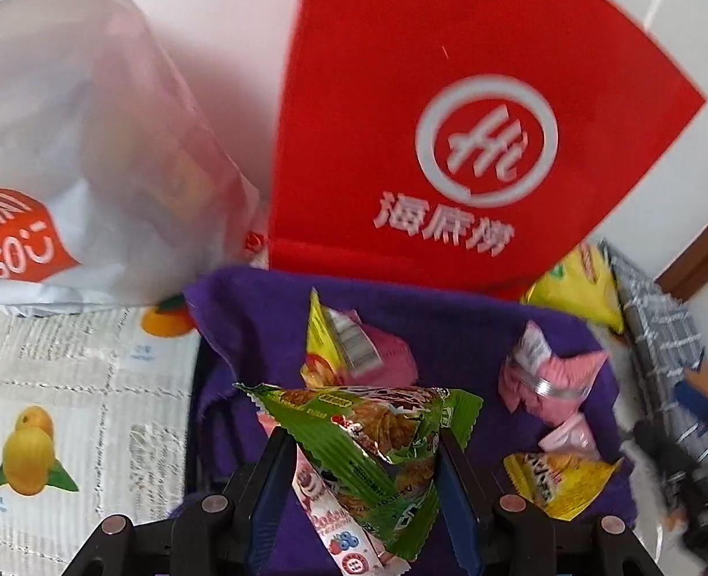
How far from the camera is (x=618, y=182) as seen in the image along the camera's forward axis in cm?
17.9

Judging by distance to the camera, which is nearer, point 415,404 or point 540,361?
point 415,404

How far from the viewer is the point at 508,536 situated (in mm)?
57

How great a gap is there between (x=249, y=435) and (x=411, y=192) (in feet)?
0.574

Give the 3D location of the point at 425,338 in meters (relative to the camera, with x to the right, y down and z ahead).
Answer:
(0.055, 0.038, 0.266)

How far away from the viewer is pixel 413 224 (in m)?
0.223

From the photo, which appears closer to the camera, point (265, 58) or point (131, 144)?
point (131, 144)

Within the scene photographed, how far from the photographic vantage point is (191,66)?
0.220m

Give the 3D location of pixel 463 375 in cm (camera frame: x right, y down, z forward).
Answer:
(8.4, 6.6, 25.5)

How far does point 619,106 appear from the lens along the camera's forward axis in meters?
0.136

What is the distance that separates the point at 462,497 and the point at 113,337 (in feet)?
0.805

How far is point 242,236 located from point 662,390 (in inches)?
17.53

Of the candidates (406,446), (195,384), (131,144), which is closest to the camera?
(406,446)

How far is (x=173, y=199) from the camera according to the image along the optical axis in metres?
0.179

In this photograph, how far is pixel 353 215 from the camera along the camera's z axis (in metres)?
0.218

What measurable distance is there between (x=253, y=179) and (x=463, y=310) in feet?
0.714

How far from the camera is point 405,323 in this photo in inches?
10.39

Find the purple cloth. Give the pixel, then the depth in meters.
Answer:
(254, 350), 0.224 meters
